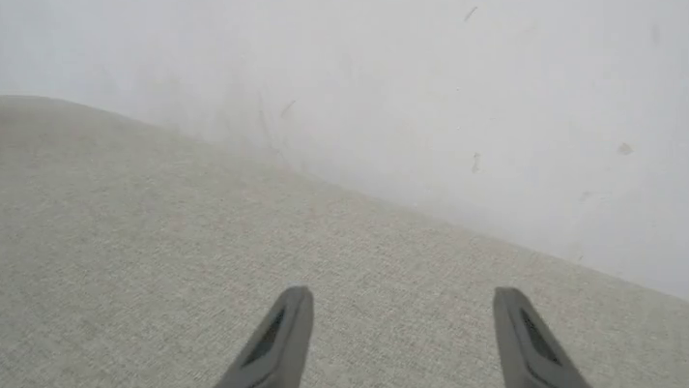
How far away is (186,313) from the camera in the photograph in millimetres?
208

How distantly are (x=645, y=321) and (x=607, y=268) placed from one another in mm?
225

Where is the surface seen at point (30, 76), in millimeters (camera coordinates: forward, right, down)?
(902, -518, -188)

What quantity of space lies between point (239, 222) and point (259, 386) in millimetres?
215

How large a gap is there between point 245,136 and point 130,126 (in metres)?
0.195

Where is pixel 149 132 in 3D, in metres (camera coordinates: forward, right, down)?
(0.449, -0.165, -0.050)

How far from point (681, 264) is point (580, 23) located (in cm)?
21.8

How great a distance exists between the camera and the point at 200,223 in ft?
0.941

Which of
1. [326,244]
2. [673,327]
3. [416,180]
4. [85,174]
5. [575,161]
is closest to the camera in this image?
[673,327]

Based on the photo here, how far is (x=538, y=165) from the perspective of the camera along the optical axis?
42.7 centimetres

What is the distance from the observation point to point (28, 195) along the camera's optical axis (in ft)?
1.014

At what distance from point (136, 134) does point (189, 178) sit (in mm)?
122

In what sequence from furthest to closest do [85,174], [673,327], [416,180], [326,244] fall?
[416,180]
[85,174]
[326,244]
[673,327]

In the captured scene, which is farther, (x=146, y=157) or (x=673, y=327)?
(x=146, y=157)

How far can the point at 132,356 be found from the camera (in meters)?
0.184

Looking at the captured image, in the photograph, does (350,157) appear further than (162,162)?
Yes

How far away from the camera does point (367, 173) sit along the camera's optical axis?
1.802 feet

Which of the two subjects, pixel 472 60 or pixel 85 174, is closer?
pixel 85 174

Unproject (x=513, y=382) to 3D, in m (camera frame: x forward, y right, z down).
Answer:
(0.085, 0.033, 0.036)

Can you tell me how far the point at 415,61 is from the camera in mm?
472

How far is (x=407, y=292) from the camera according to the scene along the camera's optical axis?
0.739 ft

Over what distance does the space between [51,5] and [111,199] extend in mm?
616

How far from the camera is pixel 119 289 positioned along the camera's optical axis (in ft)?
0.728
